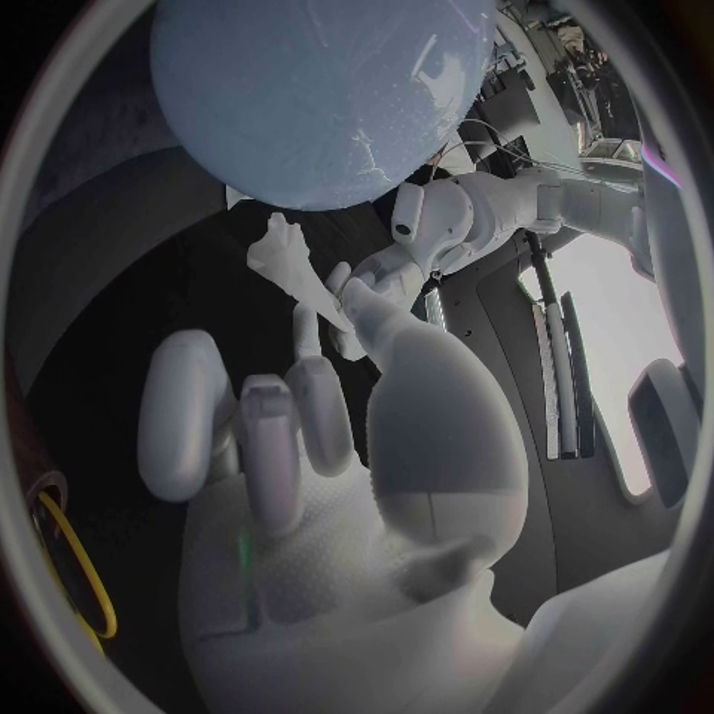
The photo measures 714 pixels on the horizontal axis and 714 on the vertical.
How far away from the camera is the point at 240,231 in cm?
69.5

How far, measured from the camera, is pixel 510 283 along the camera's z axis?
63.98 inches

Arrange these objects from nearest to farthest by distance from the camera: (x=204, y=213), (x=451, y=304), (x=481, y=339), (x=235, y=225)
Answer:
(x=204, y=213), (x=235, y=225), (x=481, y=339), (x=451, y=304)

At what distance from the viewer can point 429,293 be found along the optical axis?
2.808m

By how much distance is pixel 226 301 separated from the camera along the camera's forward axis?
1.903 feet

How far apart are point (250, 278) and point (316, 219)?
704mm

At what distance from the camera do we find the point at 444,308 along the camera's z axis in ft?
7.860

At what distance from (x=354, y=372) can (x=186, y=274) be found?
80.3 centimetres

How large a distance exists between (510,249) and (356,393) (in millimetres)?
2348

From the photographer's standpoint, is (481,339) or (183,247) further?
(481,339)

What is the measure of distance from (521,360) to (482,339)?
461mm

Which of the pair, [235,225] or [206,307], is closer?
[206,307]

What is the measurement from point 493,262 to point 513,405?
1534mm

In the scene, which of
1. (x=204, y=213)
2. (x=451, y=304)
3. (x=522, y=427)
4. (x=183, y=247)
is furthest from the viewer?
(x=451, y=304)

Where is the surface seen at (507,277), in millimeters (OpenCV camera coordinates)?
(1683, -687, 1691)

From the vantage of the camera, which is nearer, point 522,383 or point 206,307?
point 206,307

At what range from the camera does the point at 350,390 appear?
3.070 ft

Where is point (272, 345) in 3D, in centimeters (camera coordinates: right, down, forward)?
(-28.2, -3.3, 68.3)

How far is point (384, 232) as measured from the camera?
233.4 centimetres

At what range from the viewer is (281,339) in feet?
2.359

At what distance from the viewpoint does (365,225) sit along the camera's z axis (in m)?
1.846

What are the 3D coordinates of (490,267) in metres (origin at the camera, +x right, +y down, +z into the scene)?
(1.676, -0.873, 1.976)

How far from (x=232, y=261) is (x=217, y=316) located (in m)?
0.208
